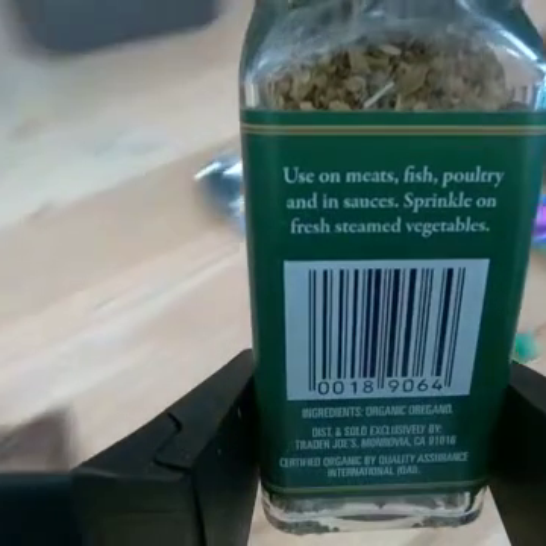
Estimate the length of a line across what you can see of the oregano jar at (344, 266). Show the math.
Real size ≈ 4.0 cm
Edge pixels: (247, 266), (525, 266)
Size in the image = 525 − 247 = 278 px
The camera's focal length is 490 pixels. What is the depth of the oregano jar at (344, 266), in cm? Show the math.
Depth = focal length × real size / size in the image = 490 × 4.0 / 278 = 7.1 cm
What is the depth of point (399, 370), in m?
0.08
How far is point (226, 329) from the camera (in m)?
0.26
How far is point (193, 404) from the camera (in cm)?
7.8
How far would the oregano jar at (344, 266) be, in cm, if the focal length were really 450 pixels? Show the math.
Depth = focal length × real size / size in the image = 450 × 4.0 / 278 = 6.5 cm
